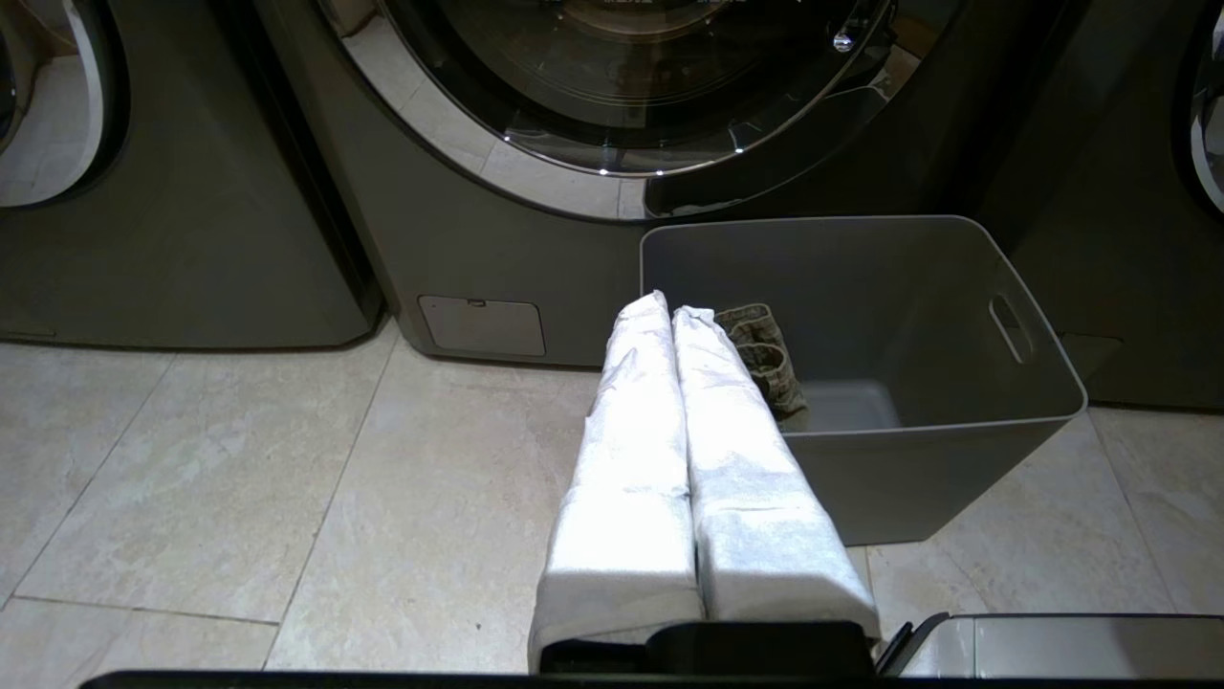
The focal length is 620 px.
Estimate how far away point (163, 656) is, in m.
0.66
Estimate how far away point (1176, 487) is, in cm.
76.0
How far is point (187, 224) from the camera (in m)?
0.71
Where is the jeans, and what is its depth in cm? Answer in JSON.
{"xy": [765, 354], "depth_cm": 69.2}
